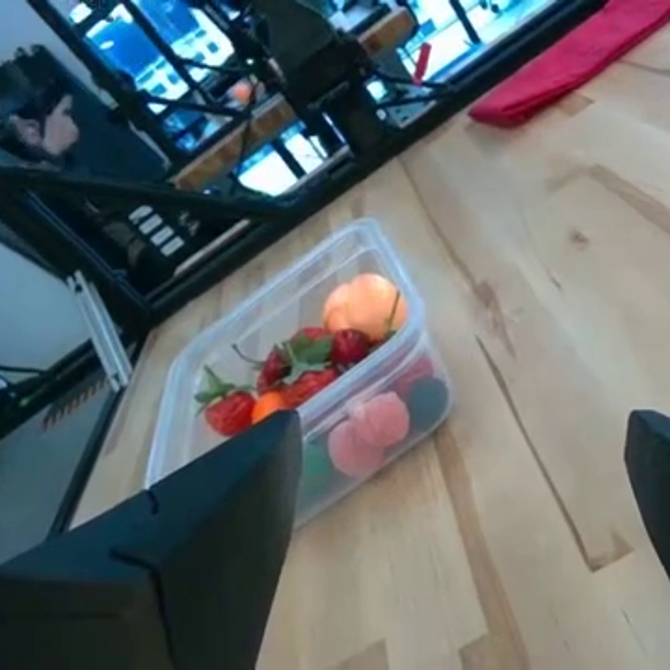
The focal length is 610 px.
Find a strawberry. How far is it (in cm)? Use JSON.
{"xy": [226, 399], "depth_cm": 36.8}
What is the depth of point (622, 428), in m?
0.254
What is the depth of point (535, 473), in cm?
26.2
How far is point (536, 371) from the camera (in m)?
0.308
